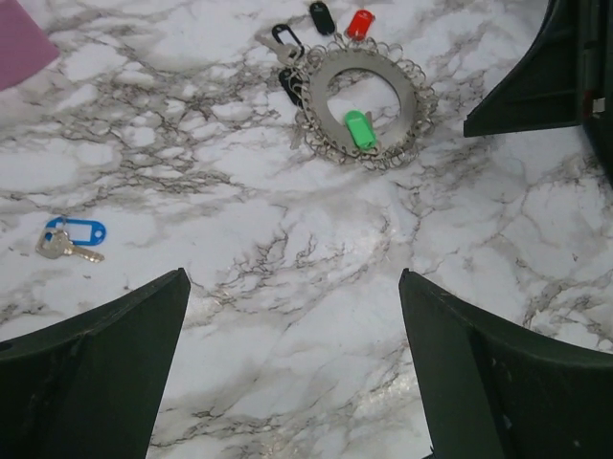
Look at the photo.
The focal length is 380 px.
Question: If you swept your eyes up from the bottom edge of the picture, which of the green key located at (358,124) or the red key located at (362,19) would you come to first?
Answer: the green key

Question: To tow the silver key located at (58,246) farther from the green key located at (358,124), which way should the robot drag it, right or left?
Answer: left

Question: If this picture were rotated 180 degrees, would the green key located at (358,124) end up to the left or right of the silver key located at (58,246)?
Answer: left

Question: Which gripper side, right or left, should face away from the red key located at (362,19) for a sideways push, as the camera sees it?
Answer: left

